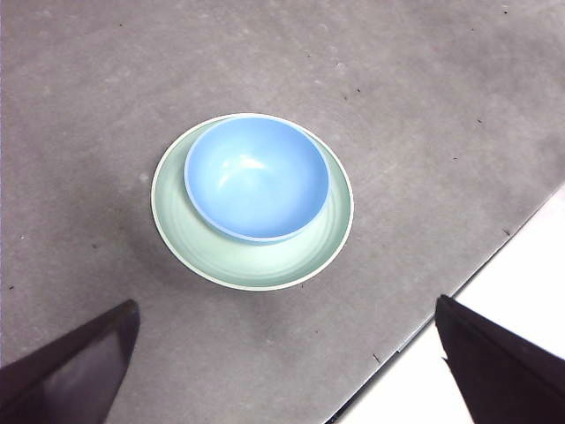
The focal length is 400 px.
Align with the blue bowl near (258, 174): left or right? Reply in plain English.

Going by the photo, left.

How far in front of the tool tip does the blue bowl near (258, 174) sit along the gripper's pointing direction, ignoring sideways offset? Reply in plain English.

Still 31 centimetres.

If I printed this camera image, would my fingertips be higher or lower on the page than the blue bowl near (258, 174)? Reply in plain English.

In the camera image, the fingertips appear lower than the blue bowl near (258, 174).

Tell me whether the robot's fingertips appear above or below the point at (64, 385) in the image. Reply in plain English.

In the image, the robot's fingertips are above the point at (64, 385).

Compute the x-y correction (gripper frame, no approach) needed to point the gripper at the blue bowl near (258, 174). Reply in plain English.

In the gripper frame, pointing the fingers straight at the blue bowl near (258, 174) calls for a shift of 3 centimetres to the left and 4 centimetres down.

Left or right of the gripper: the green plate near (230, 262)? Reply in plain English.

Looks like left.

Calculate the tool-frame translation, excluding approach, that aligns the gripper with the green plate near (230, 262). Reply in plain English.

It's 6 centimetres to the left and 11 centimetres down.

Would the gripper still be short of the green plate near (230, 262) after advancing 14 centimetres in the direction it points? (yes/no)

yes

